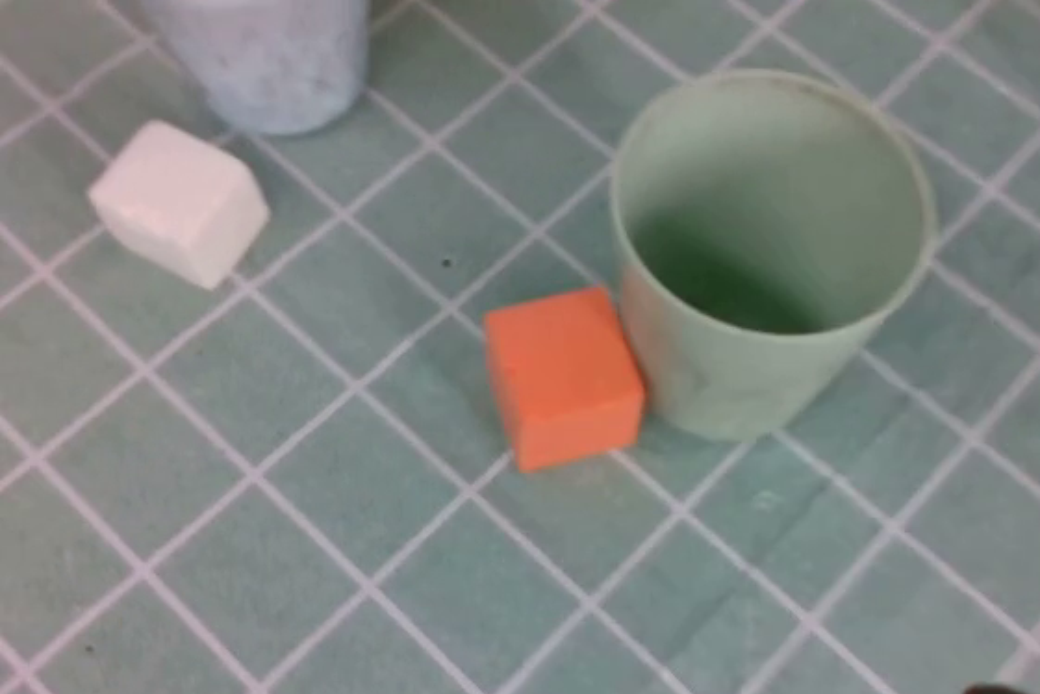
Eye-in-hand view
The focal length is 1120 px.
Q: Looking at this photo, what's the depth of the light blue cup at (x=279, y=64)?
A: In this image, the depth of the light blue cup at (x=279, y=64) is roughly 34.5 centimeters.
Q: Estimate the distance that separates the orange cube at (x=566, y=379) and the light blue cup at (x=279, y=64).
A: A straight line from the orange cube at (x=566, y=379) to the light blue cup at (x=279, y=64) would be 13.7 centimeters long.
Q: Edge to edge, how wide is the green cup at (x=772, y=203)?
A: The breadth of the green cup at (x=772, y=203) is about 7.8 centimeters.
